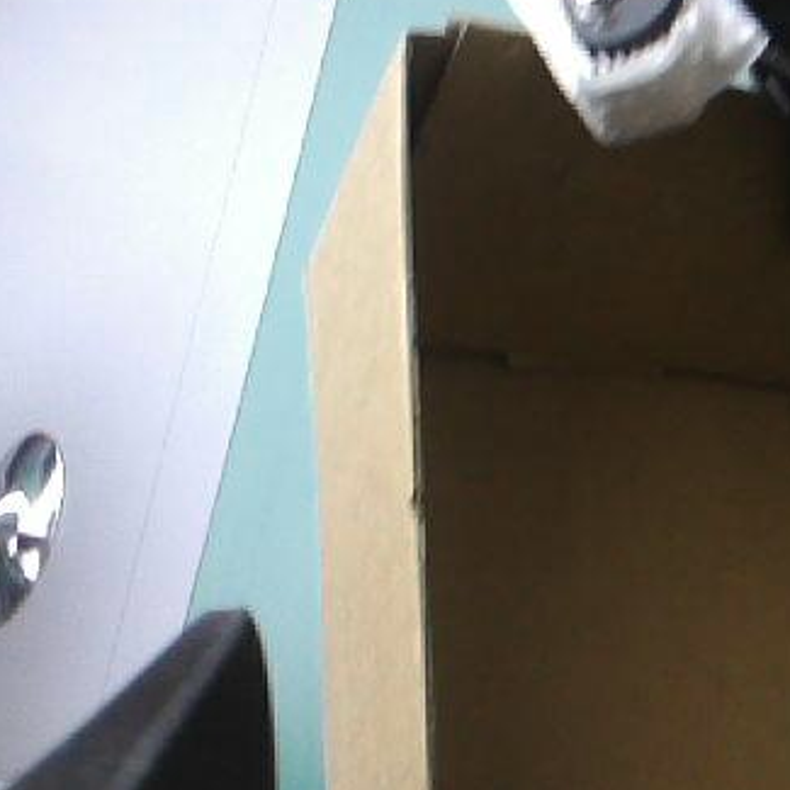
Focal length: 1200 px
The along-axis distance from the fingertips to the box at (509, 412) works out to 23.8 cm.
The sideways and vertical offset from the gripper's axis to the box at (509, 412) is 0.4 cm to the left and 7.0 cm down.
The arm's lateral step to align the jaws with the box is 0.4 cm to the left.
